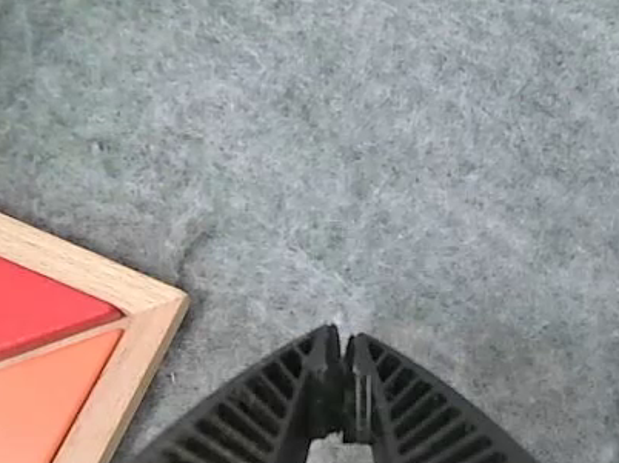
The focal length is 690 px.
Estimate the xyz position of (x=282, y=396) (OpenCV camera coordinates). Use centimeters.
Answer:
(-0.4, 2.7, 11.6)

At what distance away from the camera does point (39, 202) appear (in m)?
0.198

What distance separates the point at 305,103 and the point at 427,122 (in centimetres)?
3.7

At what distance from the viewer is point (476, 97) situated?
215 millimetres

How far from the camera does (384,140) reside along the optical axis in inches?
8.20

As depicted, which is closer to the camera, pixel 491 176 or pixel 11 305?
pixel 11 305

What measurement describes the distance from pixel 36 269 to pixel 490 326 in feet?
0.394

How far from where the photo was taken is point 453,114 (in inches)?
8.37

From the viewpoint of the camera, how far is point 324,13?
8.79 inches

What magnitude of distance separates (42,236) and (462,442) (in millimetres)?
132

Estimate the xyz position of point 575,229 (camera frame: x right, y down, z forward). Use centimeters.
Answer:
(7.9, -0.1, 20.1)

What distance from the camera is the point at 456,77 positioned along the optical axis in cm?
21.7

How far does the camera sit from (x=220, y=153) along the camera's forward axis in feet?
0.673

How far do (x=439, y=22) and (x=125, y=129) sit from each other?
0.340 feet

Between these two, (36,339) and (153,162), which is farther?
(153,162)

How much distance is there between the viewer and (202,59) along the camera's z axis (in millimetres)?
216

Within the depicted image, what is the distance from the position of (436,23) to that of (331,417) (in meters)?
0.147

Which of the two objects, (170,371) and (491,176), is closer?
(170,371)

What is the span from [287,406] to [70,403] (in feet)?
0.274

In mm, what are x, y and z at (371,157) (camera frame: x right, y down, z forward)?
(18, -22, 206)

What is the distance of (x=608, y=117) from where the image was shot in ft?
0.705
